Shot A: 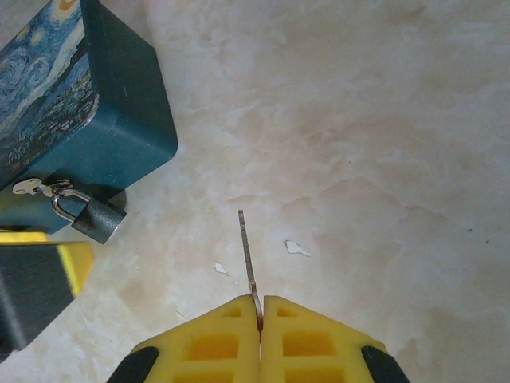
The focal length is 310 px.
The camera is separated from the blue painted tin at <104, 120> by 0.183 m.
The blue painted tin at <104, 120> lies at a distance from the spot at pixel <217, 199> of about 0.085 m.
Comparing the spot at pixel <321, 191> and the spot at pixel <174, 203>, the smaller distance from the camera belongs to the spot at pixel <321, 191>.
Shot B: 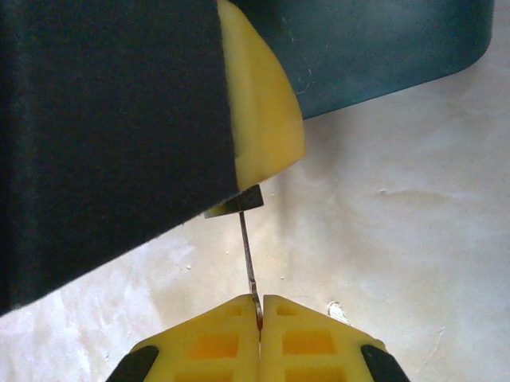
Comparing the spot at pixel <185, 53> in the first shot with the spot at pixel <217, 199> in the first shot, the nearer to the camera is the spot at pixel <217, 199> in the first shot.
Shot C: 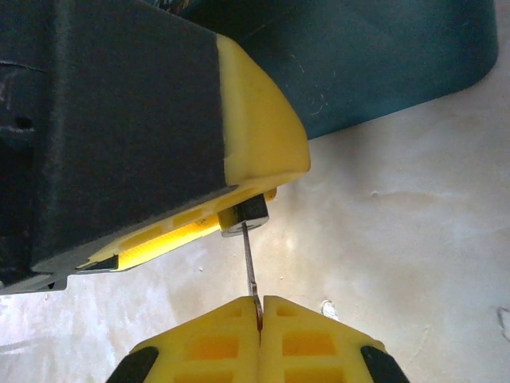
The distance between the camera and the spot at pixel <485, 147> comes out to 0.096 m.
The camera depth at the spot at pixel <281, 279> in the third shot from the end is 0.183 m.
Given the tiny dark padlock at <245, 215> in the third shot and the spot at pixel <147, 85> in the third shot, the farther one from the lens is the tiny dark padlock at <245, 215> in the third shot.
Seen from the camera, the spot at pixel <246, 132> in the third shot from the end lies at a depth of 0.217 m.
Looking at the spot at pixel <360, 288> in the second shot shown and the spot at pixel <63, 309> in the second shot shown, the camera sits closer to the spot at pixel <360, 288> in the second shot shown.
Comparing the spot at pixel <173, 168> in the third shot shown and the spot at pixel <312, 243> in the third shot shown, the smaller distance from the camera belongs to the spot at pixel <173, 168> in the third shot shown.
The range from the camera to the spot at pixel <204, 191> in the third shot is 0.067 m.
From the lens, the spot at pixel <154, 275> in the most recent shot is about 0.181 m away.
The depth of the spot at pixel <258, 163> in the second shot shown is 0.061 m.
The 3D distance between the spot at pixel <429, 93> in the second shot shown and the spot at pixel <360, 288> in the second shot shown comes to 0.074 m.
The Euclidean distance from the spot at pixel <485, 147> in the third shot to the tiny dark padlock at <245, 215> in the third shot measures 0.078 m.
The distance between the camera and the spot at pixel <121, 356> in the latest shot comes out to 0.176 m.
